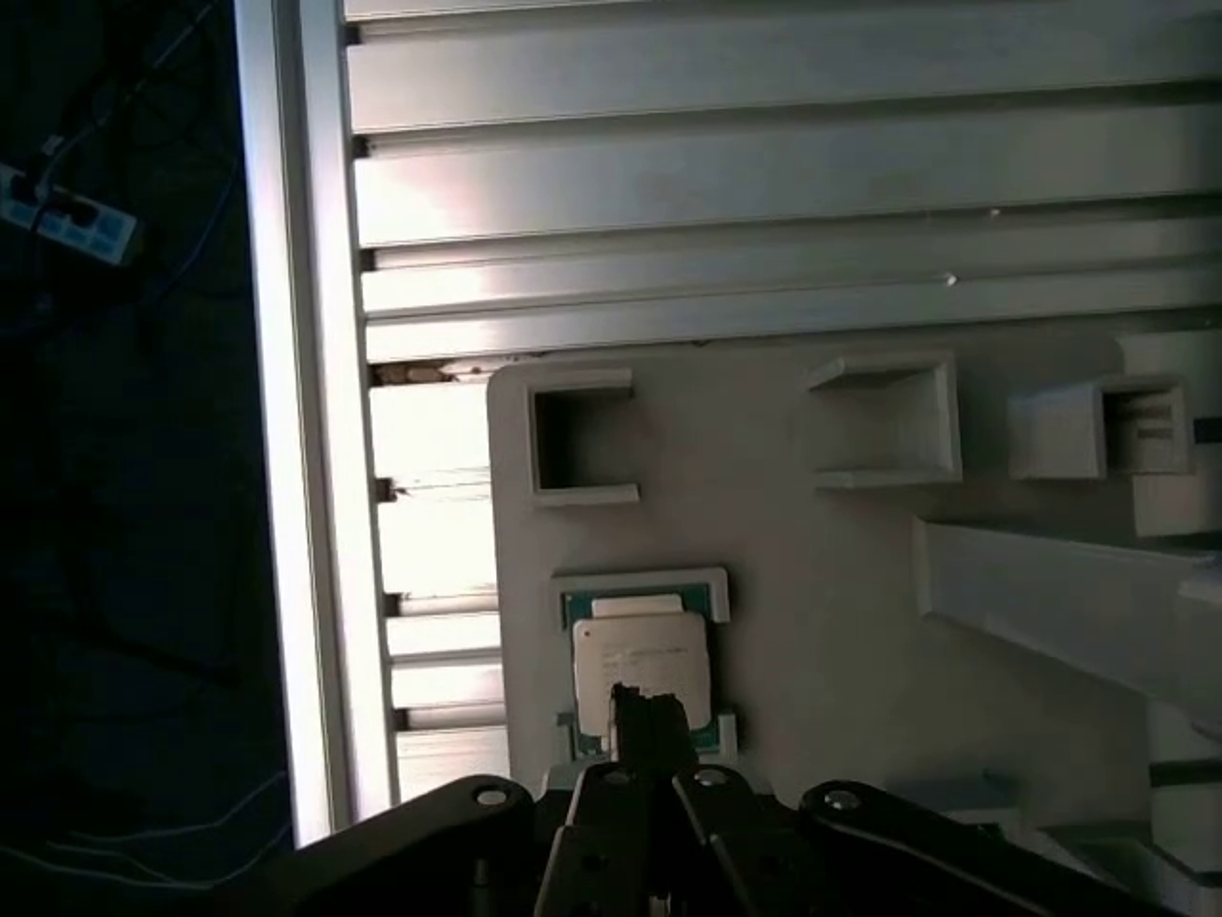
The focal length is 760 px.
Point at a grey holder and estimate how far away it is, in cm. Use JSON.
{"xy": [892, 402], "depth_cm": 24.8}
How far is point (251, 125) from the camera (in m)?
0.258
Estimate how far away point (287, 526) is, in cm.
25.8
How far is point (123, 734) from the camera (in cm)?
108.8
